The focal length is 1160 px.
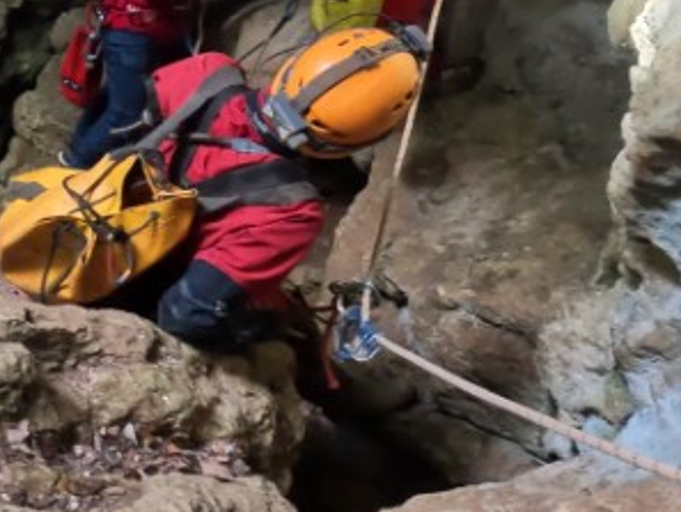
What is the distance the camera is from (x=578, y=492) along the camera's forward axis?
5196 millimetres

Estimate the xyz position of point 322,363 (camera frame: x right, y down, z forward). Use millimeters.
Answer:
(-124, 606, 6733)

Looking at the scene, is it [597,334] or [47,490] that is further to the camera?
[597,334]

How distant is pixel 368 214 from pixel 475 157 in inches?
30.0

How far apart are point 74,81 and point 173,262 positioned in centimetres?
254

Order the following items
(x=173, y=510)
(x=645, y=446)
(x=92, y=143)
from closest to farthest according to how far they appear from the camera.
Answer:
1. (x=173, y=510)
2. (x=645, y=446)
3. (x=92, y=143)

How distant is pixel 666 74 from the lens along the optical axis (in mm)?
5503

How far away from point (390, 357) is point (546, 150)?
5.31 feet

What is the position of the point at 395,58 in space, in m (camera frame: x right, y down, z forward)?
(0.20, -0.78, 4.68)

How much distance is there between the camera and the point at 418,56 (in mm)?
4975

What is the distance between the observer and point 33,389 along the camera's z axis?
442 centimetres

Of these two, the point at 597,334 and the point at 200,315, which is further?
the point at 597,334

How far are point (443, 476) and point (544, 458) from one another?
0.69 m

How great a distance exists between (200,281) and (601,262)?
2.32 metres

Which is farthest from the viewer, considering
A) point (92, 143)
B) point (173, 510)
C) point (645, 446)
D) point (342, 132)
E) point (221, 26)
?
point (221, 26)

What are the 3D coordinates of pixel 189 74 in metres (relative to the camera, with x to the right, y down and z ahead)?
(-0.72, -0.87, 5.50)

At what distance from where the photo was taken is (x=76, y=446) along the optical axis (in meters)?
4.54

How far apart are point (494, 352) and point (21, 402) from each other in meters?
3.26

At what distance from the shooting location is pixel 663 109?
17.2 feet

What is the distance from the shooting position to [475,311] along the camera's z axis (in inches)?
276

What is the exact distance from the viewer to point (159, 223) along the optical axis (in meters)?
5.15

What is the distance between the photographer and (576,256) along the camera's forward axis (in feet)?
22.6

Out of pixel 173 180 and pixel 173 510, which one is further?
pixel 173 180
